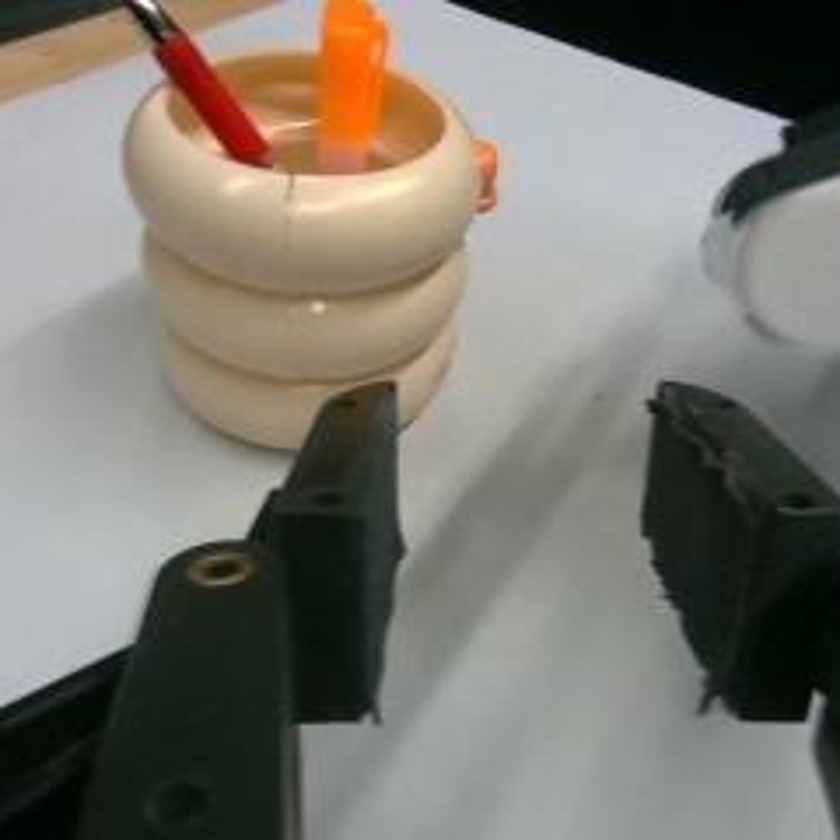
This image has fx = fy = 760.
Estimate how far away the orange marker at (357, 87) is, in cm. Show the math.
Physical size ≈ 1.8 cm
Endpoints: (320, 87), (379, 87)
Size in the image = 379 - 320 = 59 px
Distance = focal length × physical size / size in the image = 760 × 1.8 / 59 = 23.2 cm
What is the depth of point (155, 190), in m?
0.20
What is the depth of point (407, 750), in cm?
19.4
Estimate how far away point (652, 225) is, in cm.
39.2
